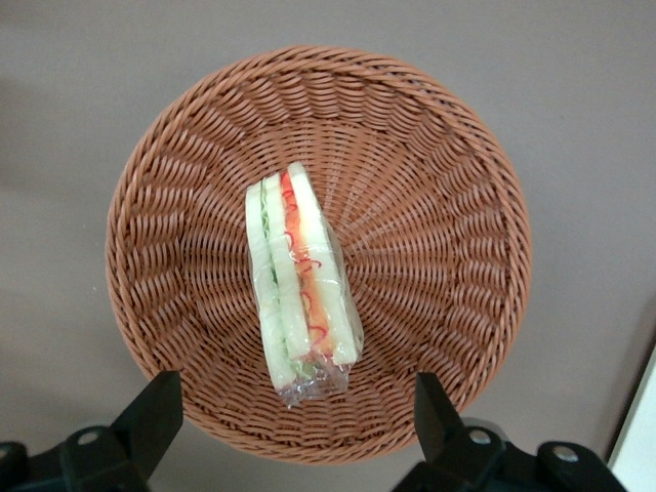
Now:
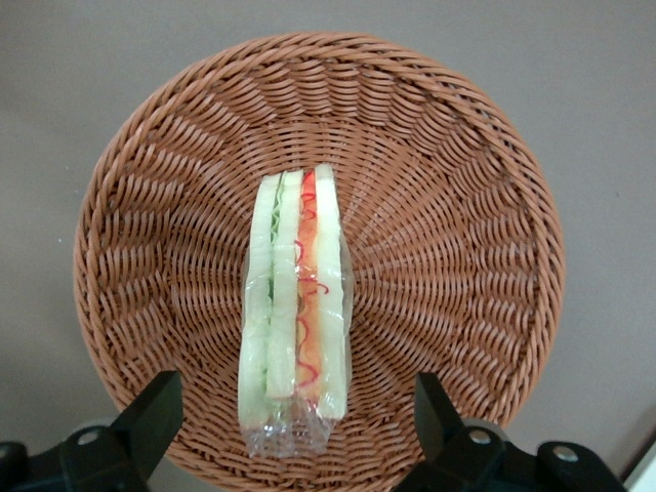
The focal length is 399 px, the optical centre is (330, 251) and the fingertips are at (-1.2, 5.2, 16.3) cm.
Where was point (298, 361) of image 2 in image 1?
[309, 326]
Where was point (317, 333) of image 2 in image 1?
[318, 299]
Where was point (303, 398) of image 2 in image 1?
[319, 353]
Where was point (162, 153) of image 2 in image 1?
[158, 190]
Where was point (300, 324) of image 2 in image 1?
[304, 297]
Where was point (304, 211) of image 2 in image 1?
[288, 206]
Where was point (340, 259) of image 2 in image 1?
[325, 237]
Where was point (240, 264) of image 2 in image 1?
[247, 267]
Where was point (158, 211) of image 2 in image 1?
[168, 241]
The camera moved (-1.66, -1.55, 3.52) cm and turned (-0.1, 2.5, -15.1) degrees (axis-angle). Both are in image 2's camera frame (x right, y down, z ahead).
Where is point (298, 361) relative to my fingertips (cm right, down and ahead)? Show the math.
Match in image 1: (309, 326)
Lens distortion: small
Corrected for the turn = (309, 326) rotated by (0.1, -2.5, 15.1) degrees = (273, 315)
Shift in y = 315 - 361 = -46 px
Pixels from centre = 315 - 251 = 64 px
Depth = (focal length * move down - pixels from centre * move ahead) / shift = (399 * (-1.55) - 64 * 3.52) / (-46) = (-618.45 - 225.28) / (-46) = -843.73 / (-46) = 18.3 cm
Right of the camera = (x - centre x) * depth / focal length = (298 - 330) * 18.3 / 399 = -1.5 cm
Down from the camera = (y - centre y) * depth / focal length = (361 - 251) * 18.3 / 399 = 5.0 cm
Offset = (right, down, depth) - fingertips = (-1.5, 5.0, 18.3) - (-1.2, 5.2, 16.3) = (-0.3, -0.2, 2.0) cm
Between the fingers? no
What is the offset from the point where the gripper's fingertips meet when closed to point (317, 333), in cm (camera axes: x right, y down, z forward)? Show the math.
Match in image 1: (318, 299)
Lens distortion: small
Corrected for the turn = (318, 299) rotated by (0.1, -2.5, 15.1) degrees = (289, 291)
Shift in y = 291 - 333 = -42 px
Pixels from centre = 291 - 251 = 40 px
Depth = (focal length * move down - pixels from centre * move ahead) / shift = (399 * (-1.55) - 40 * 3.52) / (-42) = (-618.45 - 140.8) / (-42) = -759.25 / (-42) = 18.1 cm
Right of the camera = (x - centre x) * depth / focal length = (317 - 330) * 18.1 / 399 = -0.6 cm
Down from the camera = (y - centre y) * depth / focal length = (333 - 251) * 18.1 / 399 = 3.7 cm
Offset = (right, down, depth) - fingertips = (-0.6, 3.7, 18.1) - (-1.2, 5.2, 16.3) = (0.6, -1.5, 1.8) cm
Between the fingers? no
